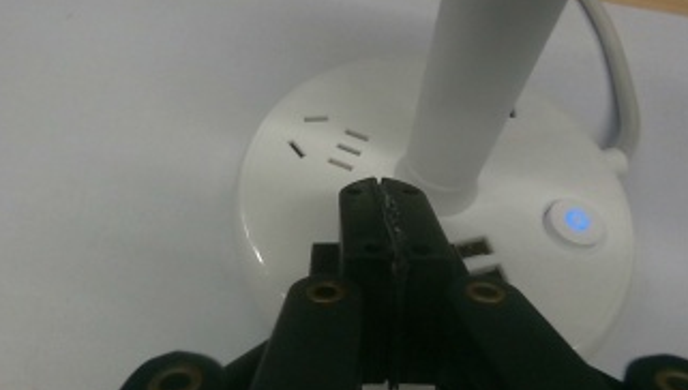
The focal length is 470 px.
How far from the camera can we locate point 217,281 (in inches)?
5.87

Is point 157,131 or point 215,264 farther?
point 157,131

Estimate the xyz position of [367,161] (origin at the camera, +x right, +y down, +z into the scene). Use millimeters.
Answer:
(7, -10, 141)

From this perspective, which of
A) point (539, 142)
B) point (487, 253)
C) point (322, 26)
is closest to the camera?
point (487, 253)

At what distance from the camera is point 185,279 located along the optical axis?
148 millimetres

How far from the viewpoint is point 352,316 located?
0.07m

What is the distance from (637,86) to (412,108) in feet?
0.42

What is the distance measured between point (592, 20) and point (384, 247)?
21.9cm

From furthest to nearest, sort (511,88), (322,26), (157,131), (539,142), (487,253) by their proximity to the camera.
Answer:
1. (322,26)
2. (157,131)
3. (539,142)
4. (487,253)
5. (511,88)

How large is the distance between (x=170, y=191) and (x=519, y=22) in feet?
0.42

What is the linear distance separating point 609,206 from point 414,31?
13.1 centimetres

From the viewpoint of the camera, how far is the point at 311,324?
65 mm

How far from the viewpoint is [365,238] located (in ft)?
0.27

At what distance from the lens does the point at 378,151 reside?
0.14 meters

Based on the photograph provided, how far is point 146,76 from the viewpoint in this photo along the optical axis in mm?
199

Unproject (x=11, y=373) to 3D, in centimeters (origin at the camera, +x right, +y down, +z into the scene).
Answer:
(-9.5, 5.1, 12.9)

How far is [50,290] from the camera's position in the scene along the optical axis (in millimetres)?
143

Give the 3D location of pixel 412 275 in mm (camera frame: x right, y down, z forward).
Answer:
(11, 13, 77)

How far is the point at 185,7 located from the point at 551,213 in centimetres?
19.3

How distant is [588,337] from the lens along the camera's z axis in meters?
0.12

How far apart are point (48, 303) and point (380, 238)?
117 mm

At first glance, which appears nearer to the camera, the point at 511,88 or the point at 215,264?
the point at 511,88
